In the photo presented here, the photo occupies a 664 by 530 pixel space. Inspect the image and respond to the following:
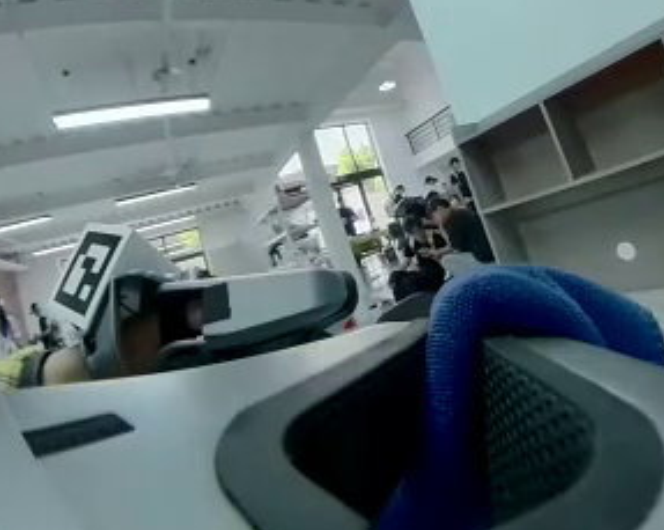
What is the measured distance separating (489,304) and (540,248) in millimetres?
1019

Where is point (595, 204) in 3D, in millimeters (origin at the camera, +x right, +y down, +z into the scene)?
(663, -115, 722)

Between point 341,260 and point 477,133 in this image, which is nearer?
point 477,133

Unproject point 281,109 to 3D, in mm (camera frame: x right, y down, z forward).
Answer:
(-686, -1785, 4024)

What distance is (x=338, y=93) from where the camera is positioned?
3488 mm

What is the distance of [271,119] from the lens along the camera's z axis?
157.52 inches

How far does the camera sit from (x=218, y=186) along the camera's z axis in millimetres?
5240

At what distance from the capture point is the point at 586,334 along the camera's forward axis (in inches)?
3.44

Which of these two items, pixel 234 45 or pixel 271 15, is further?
pixel 234 45

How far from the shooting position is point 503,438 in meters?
0.094

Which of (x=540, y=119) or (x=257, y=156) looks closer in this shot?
(x=540, y=119)

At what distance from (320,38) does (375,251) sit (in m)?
2.693

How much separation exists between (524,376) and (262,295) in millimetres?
134

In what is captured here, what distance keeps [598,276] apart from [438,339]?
0.971m

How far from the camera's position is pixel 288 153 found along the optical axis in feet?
15.550

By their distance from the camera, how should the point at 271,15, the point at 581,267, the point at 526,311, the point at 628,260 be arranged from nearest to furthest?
the point at 526,311
the point at 628,260
the point at 581,267
the point at 271,15

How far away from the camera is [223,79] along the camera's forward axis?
301.7cm

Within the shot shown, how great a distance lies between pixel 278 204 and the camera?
4.720 metres

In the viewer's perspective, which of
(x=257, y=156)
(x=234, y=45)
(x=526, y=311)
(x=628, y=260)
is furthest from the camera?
(x=257, y=156)

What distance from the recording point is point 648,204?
595 mm

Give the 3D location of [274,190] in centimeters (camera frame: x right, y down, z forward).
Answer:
(-78.9, -95.0, 477.9)

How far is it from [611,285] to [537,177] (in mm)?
375

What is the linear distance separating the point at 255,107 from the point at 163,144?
112.6 cm
